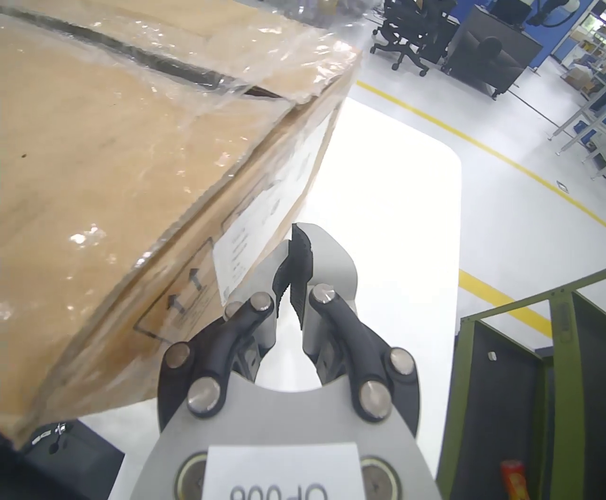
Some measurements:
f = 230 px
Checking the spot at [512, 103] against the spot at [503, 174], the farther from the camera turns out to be the spot at [512, 103].
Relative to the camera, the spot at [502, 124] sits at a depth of 2.2 m.
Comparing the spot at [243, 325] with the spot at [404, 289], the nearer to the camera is the spot at [243, 325].
